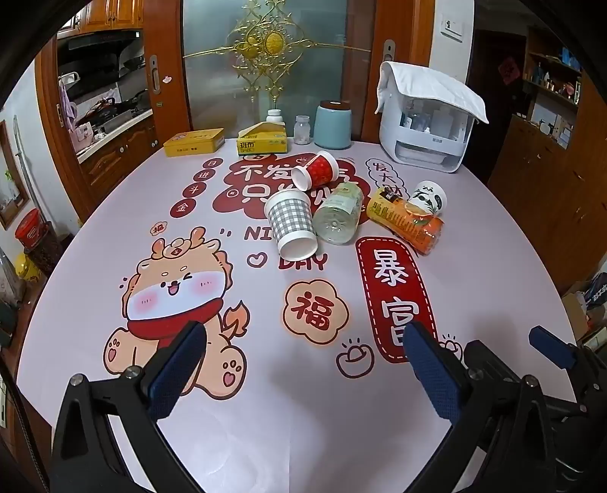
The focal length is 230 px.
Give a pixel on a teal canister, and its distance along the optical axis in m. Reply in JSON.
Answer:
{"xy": [333, 125], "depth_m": 0.570}

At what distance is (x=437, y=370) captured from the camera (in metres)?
0.073

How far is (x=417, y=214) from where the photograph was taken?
0.330m

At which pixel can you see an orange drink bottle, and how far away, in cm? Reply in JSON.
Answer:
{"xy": [408, 220], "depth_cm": 33.5}

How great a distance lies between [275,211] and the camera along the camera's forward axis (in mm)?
324

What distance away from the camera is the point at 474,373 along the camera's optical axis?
6.2 cm

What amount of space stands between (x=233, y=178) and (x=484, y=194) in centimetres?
72.0

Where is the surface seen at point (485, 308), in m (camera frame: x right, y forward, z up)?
(0.294, 0.282, -0.083)

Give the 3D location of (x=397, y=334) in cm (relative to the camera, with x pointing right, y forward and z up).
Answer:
(11.8, 26.1, -9.6)

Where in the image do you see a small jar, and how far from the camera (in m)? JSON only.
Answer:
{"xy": [302, 129], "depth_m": 0.611}

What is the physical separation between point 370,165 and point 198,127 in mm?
597

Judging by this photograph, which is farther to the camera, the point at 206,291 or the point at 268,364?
the point at 206,291

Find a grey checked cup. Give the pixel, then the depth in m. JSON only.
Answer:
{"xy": [291, 224], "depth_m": 0.304}

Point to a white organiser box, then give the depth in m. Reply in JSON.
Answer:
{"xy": [429, 125], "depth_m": 0.508}

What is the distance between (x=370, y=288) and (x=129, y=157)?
1.799 meters

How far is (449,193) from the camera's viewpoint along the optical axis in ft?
1.662

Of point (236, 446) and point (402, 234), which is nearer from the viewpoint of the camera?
point (236, 446)

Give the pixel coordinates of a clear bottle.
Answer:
(340, 212)

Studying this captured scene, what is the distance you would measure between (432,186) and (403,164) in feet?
0.845

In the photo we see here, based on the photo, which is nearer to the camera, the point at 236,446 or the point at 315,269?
the point at 236,446

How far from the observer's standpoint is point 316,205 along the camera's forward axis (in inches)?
16.99

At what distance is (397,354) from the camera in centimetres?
24.4

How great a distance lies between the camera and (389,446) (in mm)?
170
